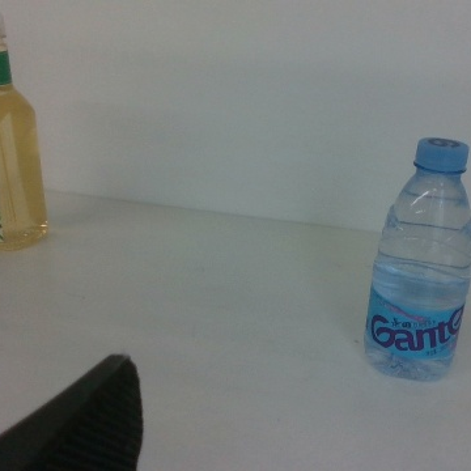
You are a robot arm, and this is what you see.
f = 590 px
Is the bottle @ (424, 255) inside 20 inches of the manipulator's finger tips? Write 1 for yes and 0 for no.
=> 1
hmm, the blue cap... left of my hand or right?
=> right
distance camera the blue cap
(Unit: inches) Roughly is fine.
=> about 14 inches
